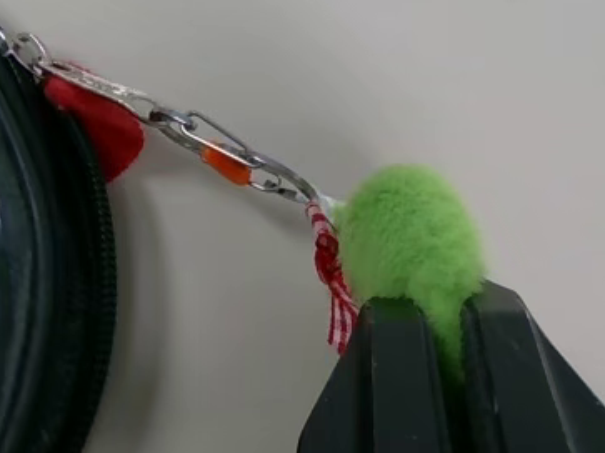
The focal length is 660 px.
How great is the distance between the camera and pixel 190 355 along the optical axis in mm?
114

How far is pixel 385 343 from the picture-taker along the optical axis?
0.073 meters

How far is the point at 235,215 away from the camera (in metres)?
0.124

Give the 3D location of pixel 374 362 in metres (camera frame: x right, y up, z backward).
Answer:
(0.008, -0.015, -0.070)

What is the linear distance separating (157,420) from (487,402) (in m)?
0.062

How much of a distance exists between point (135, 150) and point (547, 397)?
8.8 centimetres

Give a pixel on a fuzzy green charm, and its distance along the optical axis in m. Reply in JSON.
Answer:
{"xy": [412, 235], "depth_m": 0.088}

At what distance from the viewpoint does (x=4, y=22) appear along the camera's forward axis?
0.135m

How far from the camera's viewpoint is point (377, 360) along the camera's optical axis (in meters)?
0.070

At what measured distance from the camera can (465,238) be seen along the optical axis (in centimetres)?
8.8

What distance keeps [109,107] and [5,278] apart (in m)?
0.037

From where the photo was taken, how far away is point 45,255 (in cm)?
10.7

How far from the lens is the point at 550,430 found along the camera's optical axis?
0.202 ft

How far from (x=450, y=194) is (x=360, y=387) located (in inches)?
1.46

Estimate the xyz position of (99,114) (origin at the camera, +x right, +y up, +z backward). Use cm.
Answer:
(-3.7, 2.0, -12.4)
